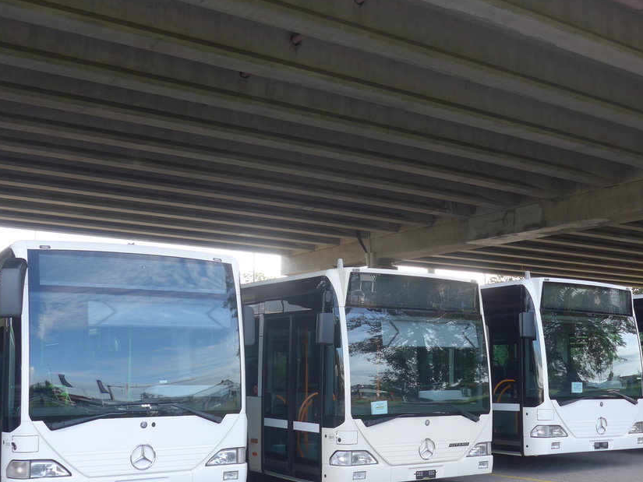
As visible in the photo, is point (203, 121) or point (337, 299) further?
point (203, 121)

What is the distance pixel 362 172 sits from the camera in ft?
70.0

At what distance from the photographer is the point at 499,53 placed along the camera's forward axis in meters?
14.1

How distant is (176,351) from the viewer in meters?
8.54

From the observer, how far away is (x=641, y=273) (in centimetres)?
4217

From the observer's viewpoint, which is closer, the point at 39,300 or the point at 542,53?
the point at 39,300

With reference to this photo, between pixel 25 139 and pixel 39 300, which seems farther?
pixel 25 139

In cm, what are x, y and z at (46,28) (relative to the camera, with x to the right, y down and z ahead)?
(-445, -344, 1325)

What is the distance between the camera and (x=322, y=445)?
31.1 feet

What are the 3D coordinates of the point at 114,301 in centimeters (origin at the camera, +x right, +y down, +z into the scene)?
(-214, 63, 836)

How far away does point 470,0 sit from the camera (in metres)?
11.0

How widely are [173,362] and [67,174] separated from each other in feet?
43.1

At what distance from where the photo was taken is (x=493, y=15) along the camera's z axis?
11448 mm

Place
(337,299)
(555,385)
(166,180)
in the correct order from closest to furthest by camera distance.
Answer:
(337,299)
(555,385)
(166,180)

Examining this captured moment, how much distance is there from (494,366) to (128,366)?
256 inches

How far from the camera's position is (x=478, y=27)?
45.2 ft

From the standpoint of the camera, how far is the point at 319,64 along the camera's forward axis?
556 inches

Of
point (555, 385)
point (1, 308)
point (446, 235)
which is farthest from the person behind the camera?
point (446, 235)

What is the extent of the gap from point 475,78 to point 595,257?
913 inches

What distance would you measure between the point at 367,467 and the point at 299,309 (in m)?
2.26

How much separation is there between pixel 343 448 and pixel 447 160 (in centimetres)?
1280

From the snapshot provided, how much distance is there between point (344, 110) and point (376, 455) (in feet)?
29.7

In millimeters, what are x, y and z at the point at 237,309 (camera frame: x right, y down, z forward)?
(-955, 779, 9121)
